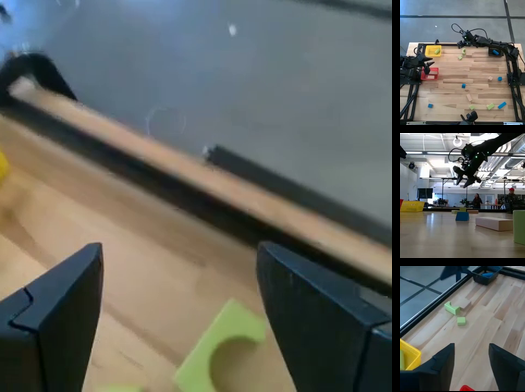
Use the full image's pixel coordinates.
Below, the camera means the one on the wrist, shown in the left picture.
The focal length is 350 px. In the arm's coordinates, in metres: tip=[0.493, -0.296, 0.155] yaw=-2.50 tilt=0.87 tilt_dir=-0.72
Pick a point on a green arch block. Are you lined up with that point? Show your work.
Green arch block: pixel (207, 346)
Spot straight below the gripper: (217, 318)
Gap right in the picture ≈ -0.007 m
Gap up in the picture ≈ -0.017 m
Picture right, in the arm's axes = (cos(yaw), sin(yaw)) = (cos(-2.50), sin(-2.50)) = (-0.801, -0.598)
Picture up, in the arm's axes = (-sin(yaw), cos(yaw)) = (0.598, -0.801)
Move = gap right × picture right + gap up × picture up = -0.007 × (-0.801, -0.598) + (-0.017) × (0.598, -0.801) = (-0.005, 0.018) m
New position = tip + move = (0.493, -0.296) + (-0.005, 0.018) = (0.488, -0.278) m
Length of the move = √((-0.005)² + 0.018²) = 0.019 m
Lined up (within 0.02 m)? 0.019 < 0.02, so yes
